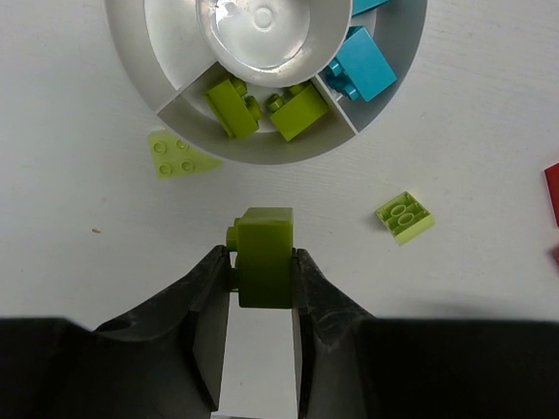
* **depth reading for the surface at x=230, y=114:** 8.3 in.
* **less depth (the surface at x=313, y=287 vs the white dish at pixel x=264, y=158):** The surface at x=313, y=287.
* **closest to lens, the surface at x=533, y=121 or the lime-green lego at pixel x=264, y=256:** The lime-green lego at pixel x=264, y=256.
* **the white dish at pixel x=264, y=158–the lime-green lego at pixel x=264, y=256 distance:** 3.4 in.
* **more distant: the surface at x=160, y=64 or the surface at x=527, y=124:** The surface at x=527, y=124.
